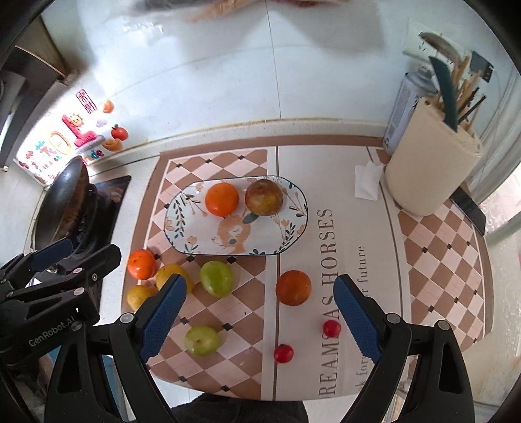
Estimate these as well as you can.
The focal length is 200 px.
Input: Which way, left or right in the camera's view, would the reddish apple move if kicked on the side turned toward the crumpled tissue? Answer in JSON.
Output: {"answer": "left"}
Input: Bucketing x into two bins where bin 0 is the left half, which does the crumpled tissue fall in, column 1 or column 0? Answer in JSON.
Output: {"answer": "column 1"}
